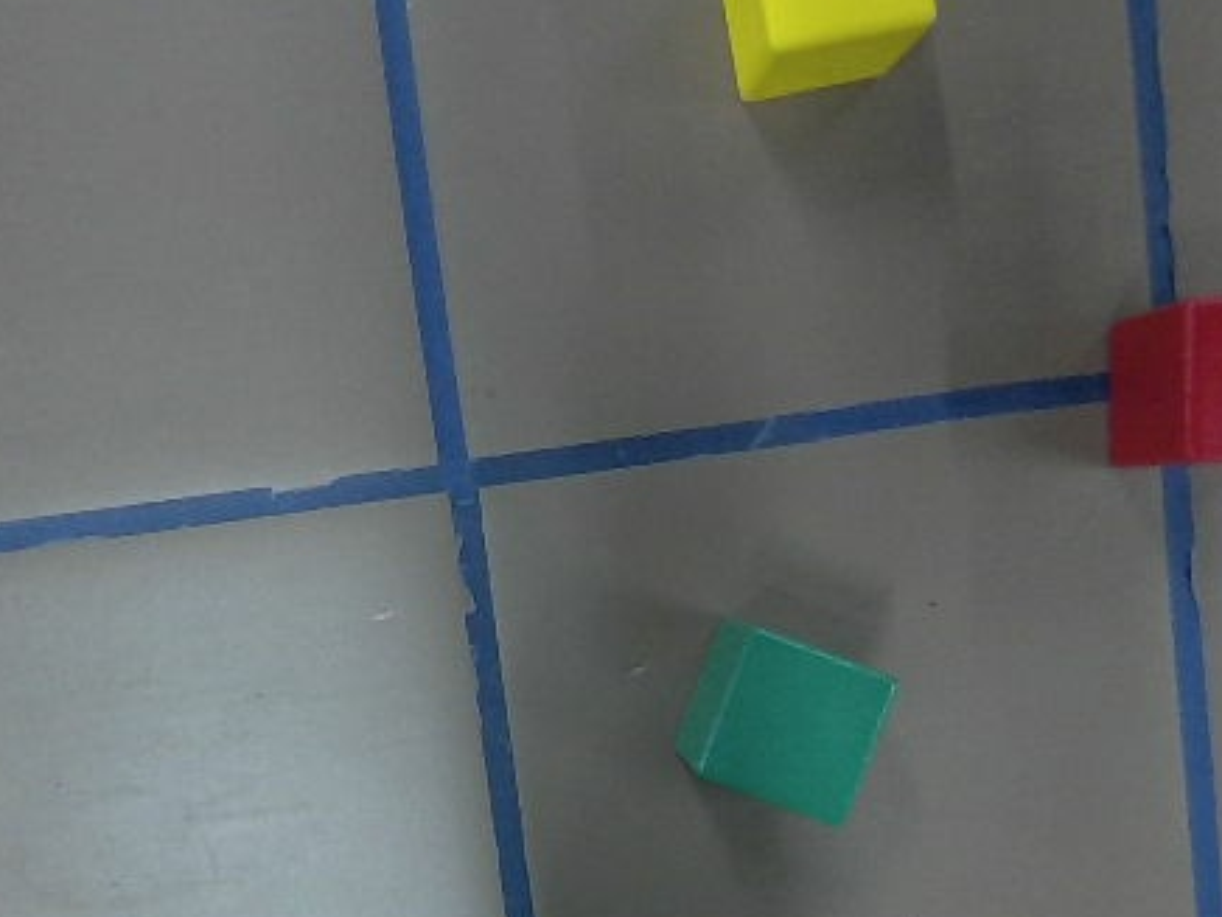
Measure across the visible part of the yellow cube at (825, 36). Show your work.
True size ≈ 5.8 cm
Edges: (730, 36), (920, 36)
Size in pixels = 920 − 730 = 190 px
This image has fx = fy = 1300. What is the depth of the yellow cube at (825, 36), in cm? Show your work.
Depth = focal length × true size / size in pixels = 1300 × 5.8 / 190 = 39.7 cm
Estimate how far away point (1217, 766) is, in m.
0.45
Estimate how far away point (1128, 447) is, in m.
0.42
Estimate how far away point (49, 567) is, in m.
0.44
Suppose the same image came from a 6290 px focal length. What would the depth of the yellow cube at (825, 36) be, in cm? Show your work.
Depth = focal length × true size / size in pixels = 6290 × 5.8 / 190 = 192.0 cm
